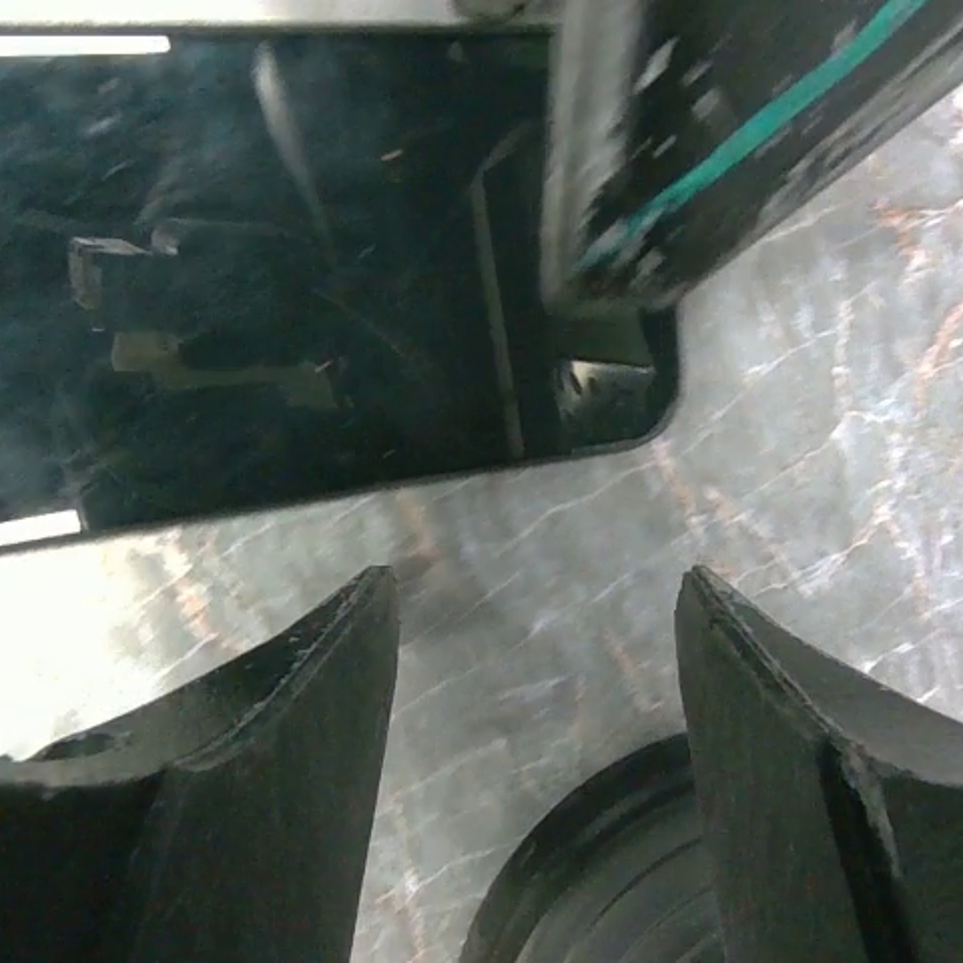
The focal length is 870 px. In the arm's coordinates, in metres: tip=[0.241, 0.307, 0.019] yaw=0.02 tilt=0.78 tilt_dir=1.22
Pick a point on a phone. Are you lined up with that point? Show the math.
Phone: at (119, 275)
Going straight down, the gripper lands at: (511, 563)
Offset right in the image ≈ -0.062 m
Offset up in the image ≈ 0.051 m
Image right, in the arm's axes = (cos(yaw), sin(yaw)) = (cos(0.02), sin(0.02)) = (1.000, 0.020)
Image up, in the arm's axes = (-sin(yaw), cos(yaw)) = (-0.020, 1.000)
Move = offset right × image right + offset up × image up = -0.062 × (1.000, 0.020) + 0.051 × (-0.020, 1.000) = (-0.063, 0.050) m
Target = tip + move = (0.241, 0.307) + (-0.063, 0.050) = (0.178, 0.357) m
Distance to move = √((-0.063)² + 0.050²) = 0.080 m
Lined up (within 0.02 m)? 0.080 ≥ 0.02, so no
